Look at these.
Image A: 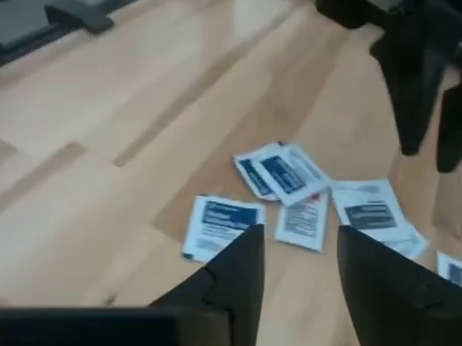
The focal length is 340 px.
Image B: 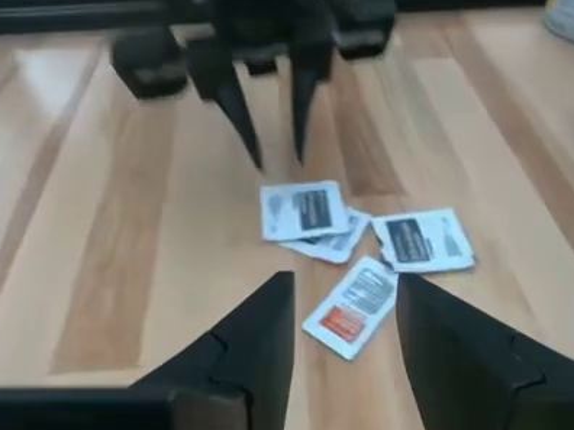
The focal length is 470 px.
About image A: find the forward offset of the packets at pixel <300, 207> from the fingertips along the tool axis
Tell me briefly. Roughly 132 millimeters ahead of the tips.
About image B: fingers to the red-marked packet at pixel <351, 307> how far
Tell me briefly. 165 millimeters, roughly.
